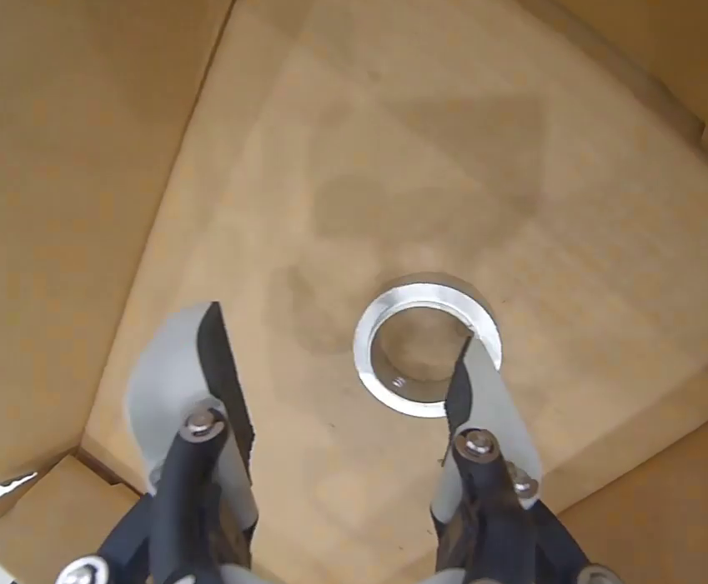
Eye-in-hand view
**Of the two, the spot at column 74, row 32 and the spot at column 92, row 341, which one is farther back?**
the spot at column 92, row 341

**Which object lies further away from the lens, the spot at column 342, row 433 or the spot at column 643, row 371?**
the spot at column 342, row 433

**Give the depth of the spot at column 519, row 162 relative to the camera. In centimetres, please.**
11.8 centimeters

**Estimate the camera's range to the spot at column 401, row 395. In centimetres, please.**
14.0 centimeters

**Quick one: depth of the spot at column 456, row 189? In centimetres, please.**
12.5 centimeters

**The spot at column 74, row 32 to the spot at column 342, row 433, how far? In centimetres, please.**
15.7 centimeters

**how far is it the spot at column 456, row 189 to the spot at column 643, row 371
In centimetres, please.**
8.3 centimeters

